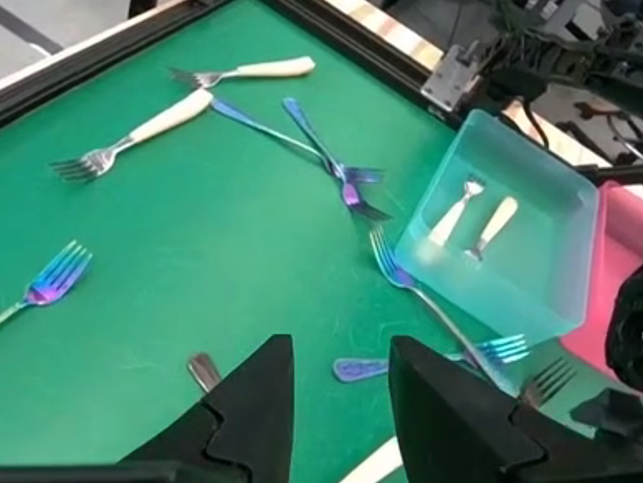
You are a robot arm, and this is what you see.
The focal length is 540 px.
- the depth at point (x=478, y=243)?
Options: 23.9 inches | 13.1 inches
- 23.9 inches
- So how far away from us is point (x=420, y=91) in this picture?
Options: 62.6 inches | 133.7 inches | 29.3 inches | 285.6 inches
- 29.3 inches
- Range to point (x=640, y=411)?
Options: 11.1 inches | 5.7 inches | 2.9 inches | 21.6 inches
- 11.1 inches
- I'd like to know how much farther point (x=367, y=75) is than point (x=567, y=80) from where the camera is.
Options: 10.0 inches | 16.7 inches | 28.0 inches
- 10.0 inches
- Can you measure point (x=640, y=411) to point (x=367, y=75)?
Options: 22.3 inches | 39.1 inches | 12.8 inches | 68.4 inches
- 22.3 inches
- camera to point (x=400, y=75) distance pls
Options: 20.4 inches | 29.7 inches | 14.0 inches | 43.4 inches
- 29.7 inches
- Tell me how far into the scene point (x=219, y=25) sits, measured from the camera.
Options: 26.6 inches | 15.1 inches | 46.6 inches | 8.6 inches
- 26.6 inches
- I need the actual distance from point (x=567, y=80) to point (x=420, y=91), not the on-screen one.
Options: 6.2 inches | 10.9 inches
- 10.9 inches
